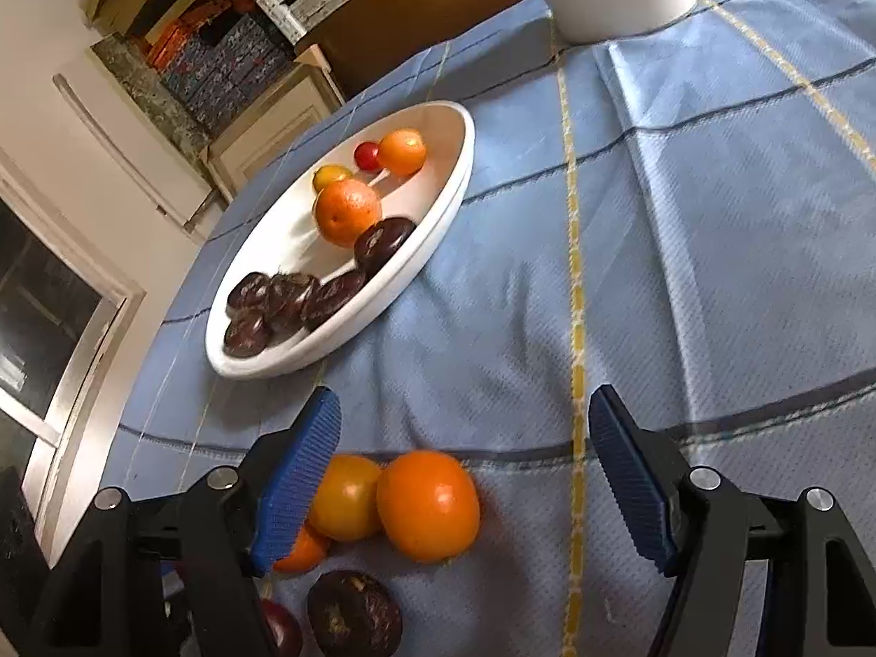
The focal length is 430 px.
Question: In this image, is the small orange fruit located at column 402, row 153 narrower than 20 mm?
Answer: no

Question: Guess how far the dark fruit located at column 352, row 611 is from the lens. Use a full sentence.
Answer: As far as I can tell, the dark fruit located at column 352, row 611 is 116 mm from the camera.

